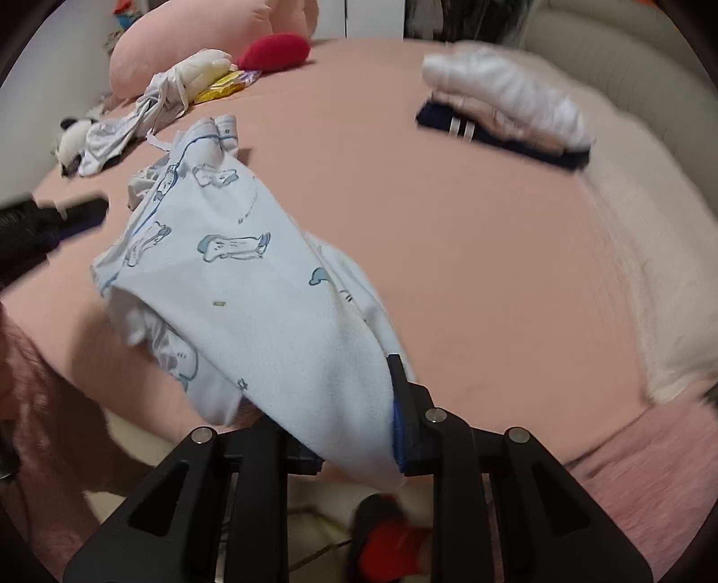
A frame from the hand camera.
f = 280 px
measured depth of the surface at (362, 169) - 9.7 inches.
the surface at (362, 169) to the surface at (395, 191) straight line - 1.8 inches.
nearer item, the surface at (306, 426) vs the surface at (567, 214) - The surface at (306, 426).
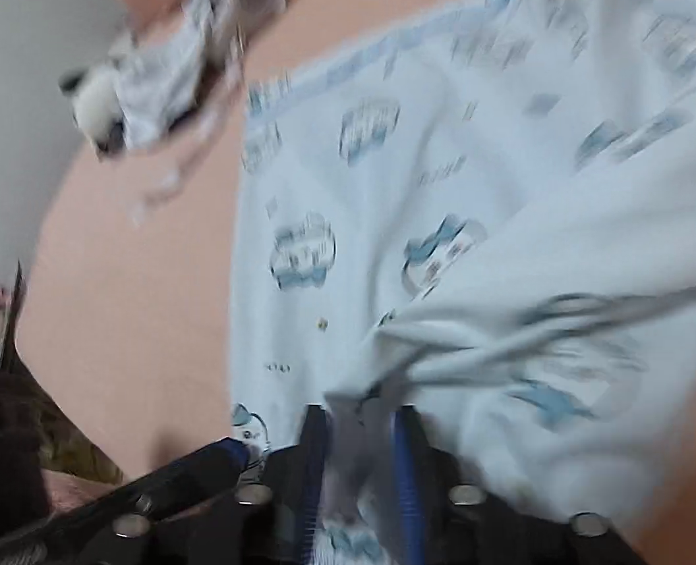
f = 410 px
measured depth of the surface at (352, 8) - 13.0 inches.
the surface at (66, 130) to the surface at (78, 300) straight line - 63.1 inches.
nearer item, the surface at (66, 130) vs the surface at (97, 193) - The surface at (97, 193).
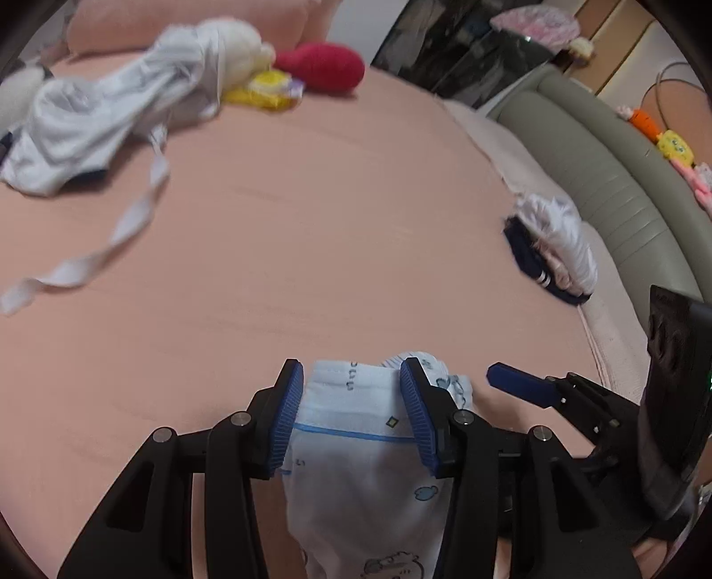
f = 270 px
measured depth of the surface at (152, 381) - 4.4 inches.
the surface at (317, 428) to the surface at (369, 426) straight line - 0.9 inches.
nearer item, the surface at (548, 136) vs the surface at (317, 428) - The surface at (317, 428).
